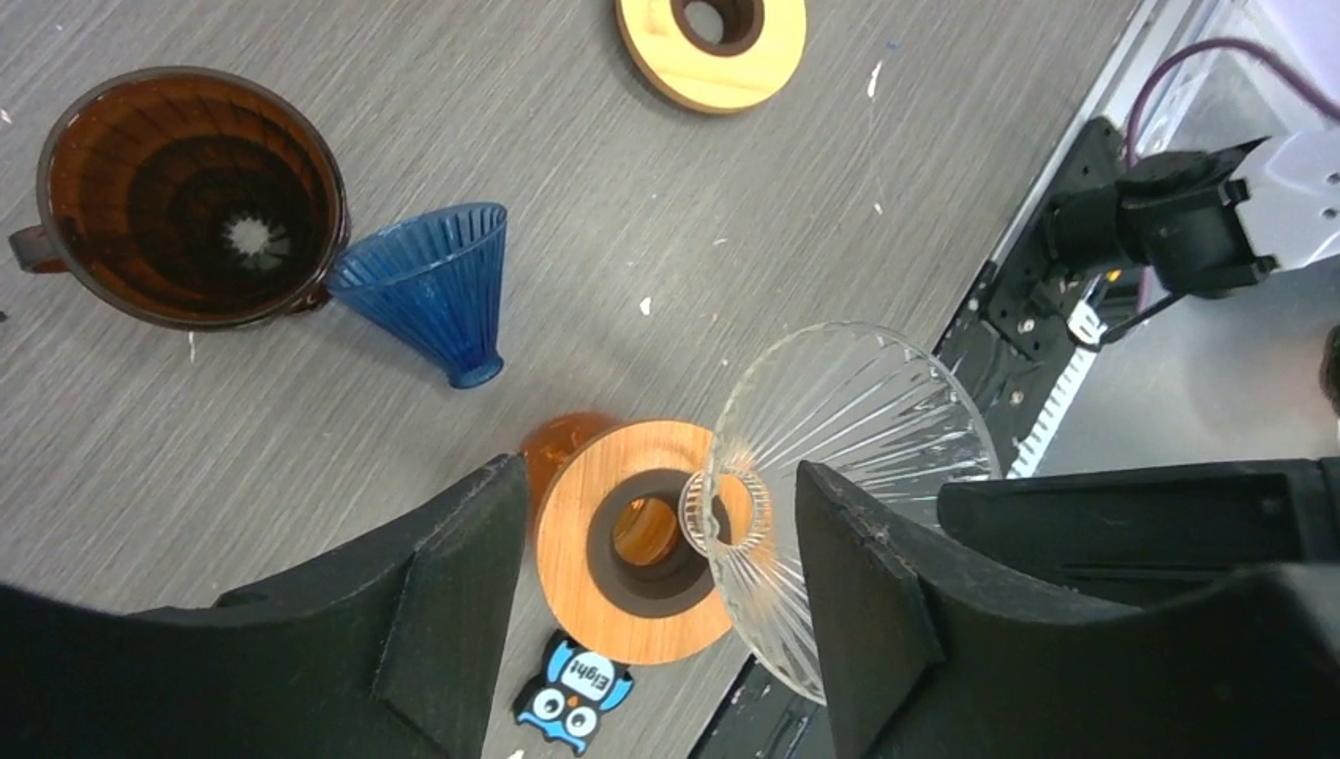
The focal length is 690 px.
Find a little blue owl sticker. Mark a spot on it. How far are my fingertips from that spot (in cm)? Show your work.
Where the fingertips would meet: pixel (658, 465), depth ~ 14.9 cm
Little blue owl sticker: pixel (579, 688), depth ~ 39.4 cm
Ahead = object depth - fingertip depth = 39.4 - 14.9 = 24.5 cm
Right of the fingertips ~ -5.0 cm
Down from the fingertips ~ 15.9 cm
Distance = sqrt(ahead**2 + right**2 + down**2) = sqrt(24.5**2 + (-5.0)**2 + 15.9**2) = 29.6 cm
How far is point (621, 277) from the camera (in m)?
0.416
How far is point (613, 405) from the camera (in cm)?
41.7
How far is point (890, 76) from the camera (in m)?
0.478
